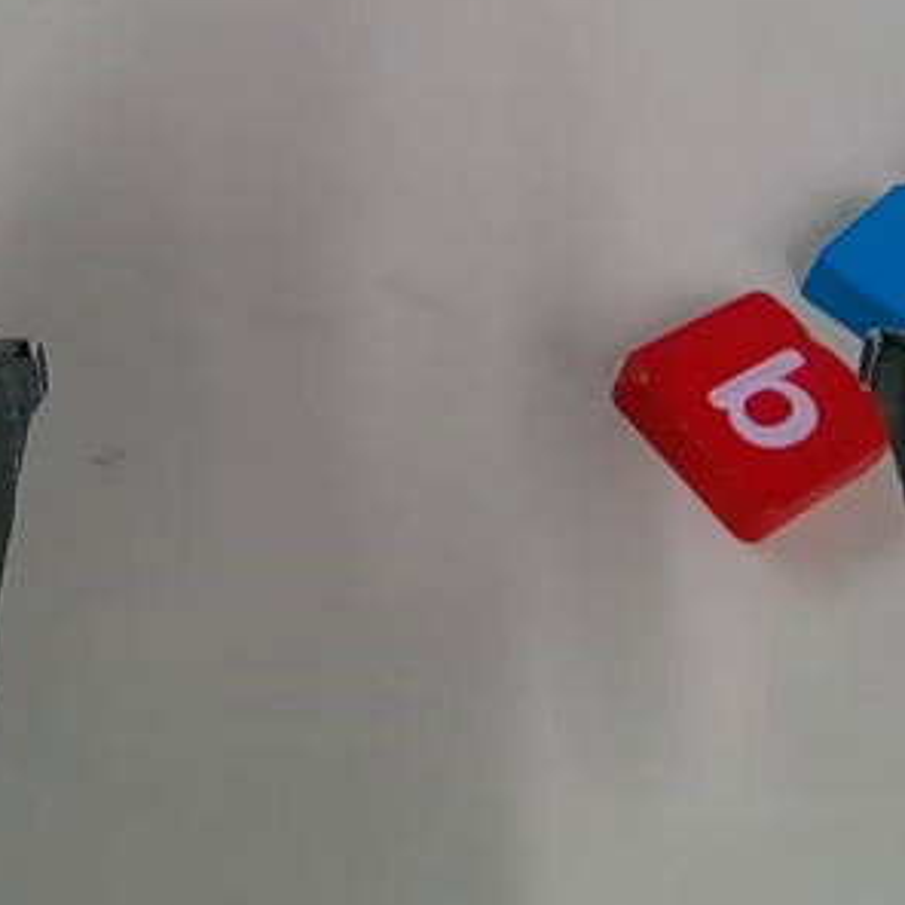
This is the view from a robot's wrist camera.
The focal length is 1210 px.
Width of the red block at column 741, row 402 please. Answer in cm. Number only.
=> 3.4
Estimate the camera's range to the red block at column 741, row 402. Answer in cm. Number only.
=> 18.7
